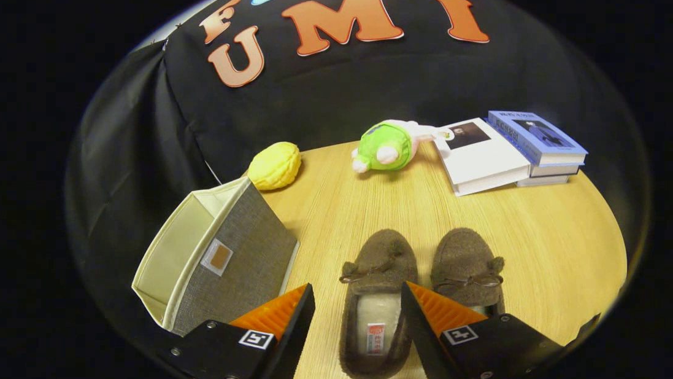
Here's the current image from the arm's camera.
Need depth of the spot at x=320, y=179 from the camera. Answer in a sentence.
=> It's about 53.4 centimeters away.
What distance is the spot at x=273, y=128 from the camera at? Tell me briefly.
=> Somewhere near 75.2 centimeters.
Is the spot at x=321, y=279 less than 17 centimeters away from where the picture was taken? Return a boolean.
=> false
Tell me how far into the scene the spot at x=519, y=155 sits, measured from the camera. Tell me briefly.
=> Around 25.3 centimeters.
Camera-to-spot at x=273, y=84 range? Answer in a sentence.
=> It's roughly 61.9 centimeters from the lens.
